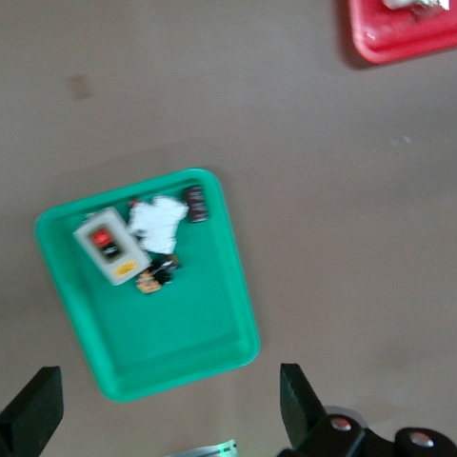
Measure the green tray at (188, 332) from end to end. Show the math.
Actual size ≈ 26.7 cm
Opposite edges: (67, 311), (239, 260)
Apparent size = √((239 - 67)² + (311 - 260)²) = 179 px
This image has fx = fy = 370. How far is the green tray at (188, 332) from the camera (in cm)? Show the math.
Distance = focal length · actual size / apparent size = 370 · 26.7 / 179 = 55.2 cm
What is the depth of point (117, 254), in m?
0.510
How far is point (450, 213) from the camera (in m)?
0.606
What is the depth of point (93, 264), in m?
0.559
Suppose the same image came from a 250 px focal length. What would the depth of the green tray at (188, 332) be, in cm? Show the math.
Distance = focal length · actual size / apparent size = 250 · 26.7 / 179 = 37.3 cm
